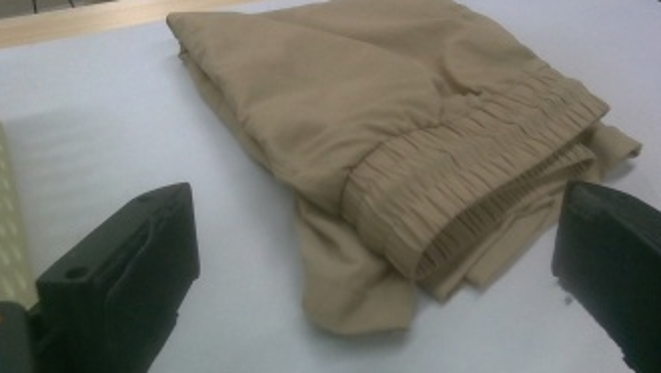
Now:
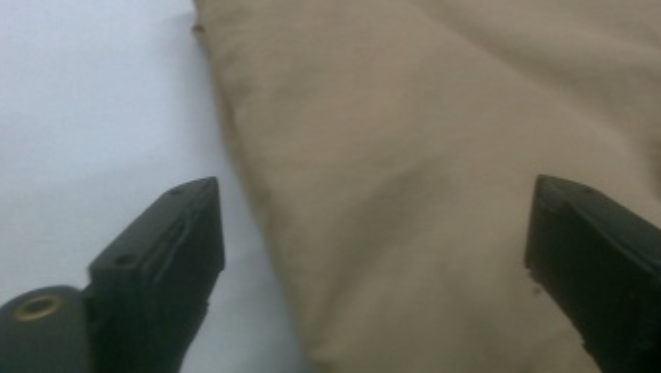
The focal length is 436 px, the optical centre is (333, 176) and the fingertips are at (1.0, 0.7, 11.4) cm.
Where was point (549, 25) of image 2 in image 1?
[371, 21]
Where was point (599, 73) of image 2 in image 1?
[398, 33]
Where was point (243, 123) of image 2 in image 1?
[215, 79]
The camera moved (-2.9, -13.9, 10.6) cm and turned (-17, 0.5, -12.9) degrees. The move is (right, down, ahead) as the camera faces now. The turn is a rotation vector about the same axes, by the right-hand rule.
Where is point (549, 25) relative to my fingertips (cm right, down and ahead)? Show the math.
Same point in image 1: (371, 21)
Lens distortion: small
Corrected for the turn = (371, 21) rotated by (17, -0.5, 12.9) degrees = (429, -131)
Shift in y = -131 - 25 = -156 px
Pixels from centre = -131 - 176 = -307 px
Depth = (focal length · move down - pixels from centre · move ahead) / shift = (436 · (-13.9) - (-307) · 10.6) / (-156) = (-6060.4 - (-3254.2)) / (-156) = -2806.2 / (-156) = 18.0 cm
Right of the camera = (x - centre x) · depth / focal length = (549 - 333) · 18.0 / 436 = 8.9 cm
Down from the camera = (y - centre y) · depth / focal length = (25 - 176) · 18.0 / 436 = -6.2 cm
Offset = (right, down, depth) - fingertips = (8.9, -6.2, 18.0) - (1.0, 0.7, 11.4) = (7.9, -6.9, 6.6) cm
If I closed now, would that point be between the fingertips? no
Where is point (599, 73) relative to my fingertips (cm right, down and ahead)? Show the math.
Same point in image 1: (398, 33)
Lens distortion: small
Corrected for the turn = (398, 33) rotated by (17, -0.5, 12.9) degrees = (455, -107)
Shift in y = -107 - 73 = -180 px
Pixels from centre = -107 - 176 = -283 px
Depth = (focal length · move down - pixels from centre · move ahead) / shift = (436 · (-13.9) - (-283) · 10.6) / (-180) = (-6060.4 - (-2999.8)) / (-180) = -3060.6 / (-180) = 17.0 cm
Right of the camera ≈ 10.5 cm
Down from the camera ≈ -4.1 cm
Offset = (right, down, depth) - fingertips = (10.5, -4.1, 17.0) - (1.0, 0.7, 11.4) = (9.5, -4.8, 5.6) cm
If I closed now, would that point be between the fingertips? no
